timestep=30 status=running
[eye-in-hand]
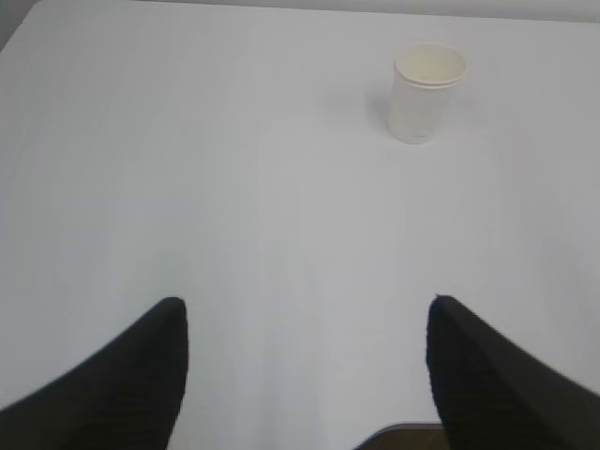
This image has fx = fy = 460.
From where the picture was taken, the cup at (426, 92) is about 45.5 cm away.
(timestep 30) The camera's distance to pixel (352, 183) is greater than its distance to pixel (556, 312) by 8.4 cm.
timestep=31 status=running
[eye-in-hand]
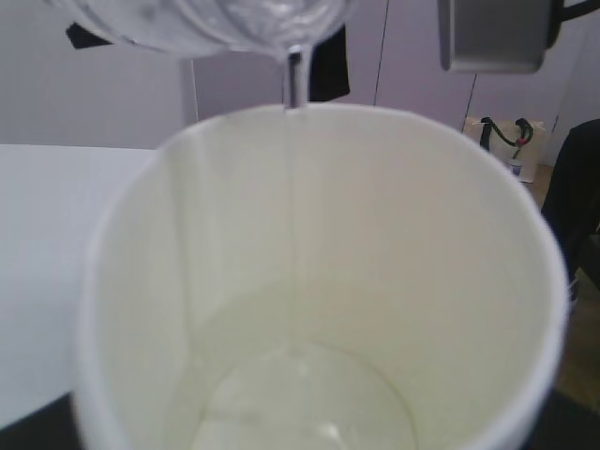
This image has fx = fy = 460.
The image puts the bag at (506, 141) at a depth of 206.2 cm.
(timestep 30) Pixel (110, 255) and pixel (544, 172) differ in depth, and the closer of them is pixel (110, 255).
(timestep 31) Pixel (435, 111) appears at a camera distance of 199.0 cm.
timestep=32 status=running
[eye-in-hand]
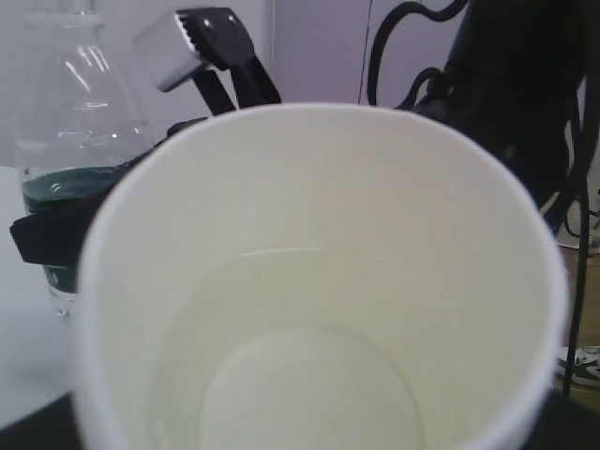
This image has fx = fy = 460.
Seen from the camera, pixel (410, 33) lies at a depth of 177.4 cm.
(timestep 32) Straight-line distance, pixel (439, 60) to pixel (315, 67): 50.5 cm.
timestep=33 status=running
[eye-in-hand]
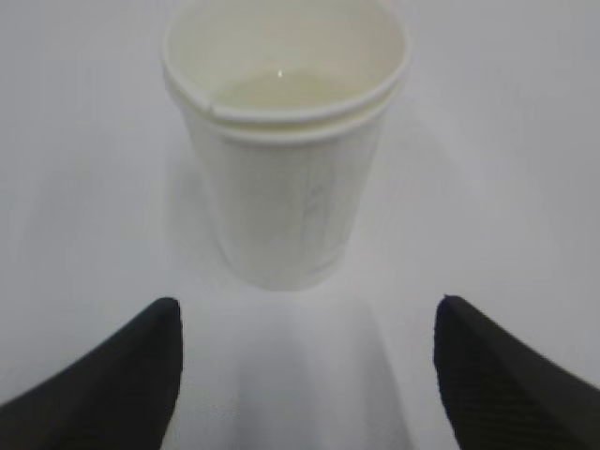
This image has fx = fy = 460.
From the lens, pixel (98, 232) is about 20.4 cm away.
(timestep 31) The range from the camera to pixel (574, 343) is 130.8 cm.
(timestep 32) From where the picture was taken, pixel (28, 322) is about 31.3 cm away.
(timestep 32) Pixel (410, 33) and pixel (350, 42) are 24.2 cm apart.
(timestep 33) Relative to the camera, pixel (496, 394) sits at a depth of 8.4 cm.
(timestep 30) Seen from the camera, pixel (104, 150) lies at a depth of 49.0 cm.
